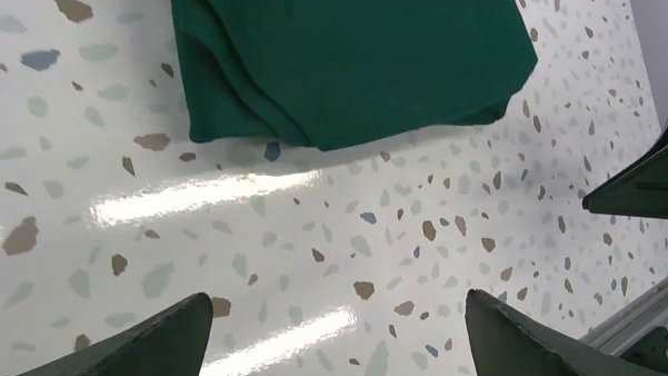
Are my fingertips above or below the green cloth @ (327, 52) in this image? below
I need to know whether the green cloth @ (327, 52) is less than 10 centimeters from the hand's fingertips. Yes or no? no
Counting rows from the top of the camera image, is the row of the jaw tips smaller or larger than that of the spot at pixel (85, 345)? smaller
